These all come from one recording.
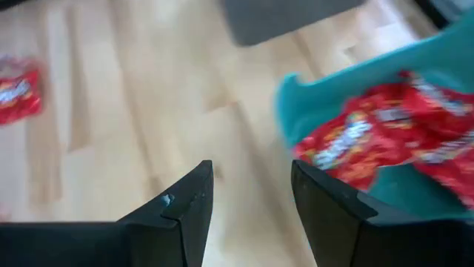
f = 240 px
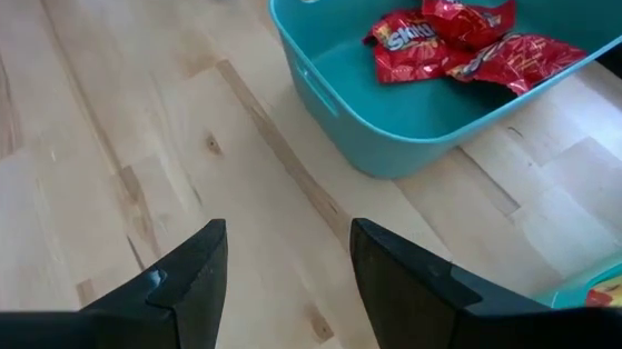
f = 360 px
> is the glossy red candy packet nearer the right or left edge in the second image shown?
right
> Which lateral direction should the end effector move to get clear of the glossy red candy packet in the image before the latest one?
right
